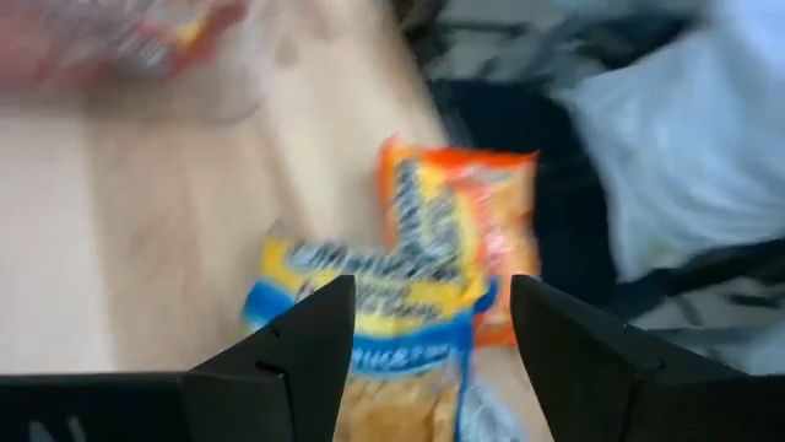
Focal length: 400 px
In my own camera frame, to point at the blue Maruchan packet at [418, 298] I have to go down.
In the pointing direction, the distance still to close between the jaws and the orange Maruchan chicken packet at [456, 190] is 14.9 centimetres.
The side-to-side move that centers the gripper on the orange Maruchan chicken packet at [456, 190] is 2.8 centimetres right.
